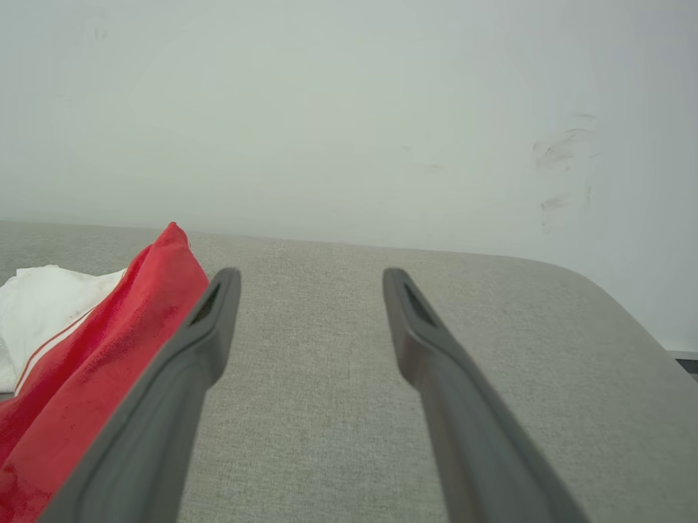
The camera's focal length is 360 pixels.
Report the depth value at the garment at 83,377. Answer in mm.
189

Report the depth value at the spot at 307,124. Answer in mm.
575

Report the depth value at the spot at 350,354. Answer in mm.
298

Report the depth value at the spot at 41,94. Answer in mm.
537

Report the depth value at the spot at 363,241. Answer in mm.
682

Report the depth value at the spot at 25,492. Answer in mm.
146

